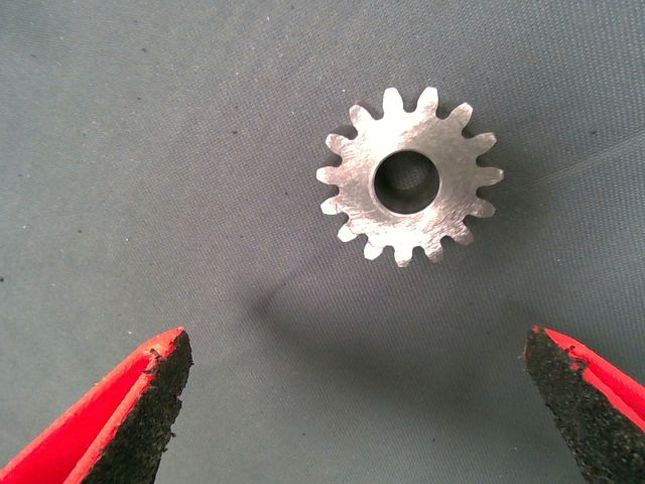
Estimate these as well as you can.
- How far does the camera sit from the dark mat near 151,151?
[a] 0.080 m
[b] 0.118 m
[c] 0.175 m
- b
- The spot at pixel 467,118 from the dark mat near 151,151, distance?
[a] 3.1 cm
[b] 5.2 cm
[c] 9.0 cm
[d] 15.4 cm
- c
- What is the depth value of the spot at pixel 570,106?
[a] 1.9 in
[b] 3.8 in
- b
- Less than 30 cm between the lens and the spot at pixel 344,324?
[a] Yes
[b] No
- a
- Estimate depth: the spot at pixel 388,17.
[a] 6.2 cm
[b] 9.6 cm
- b
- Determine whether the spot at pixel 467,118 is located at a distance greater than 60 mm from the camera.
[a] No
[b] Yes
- b
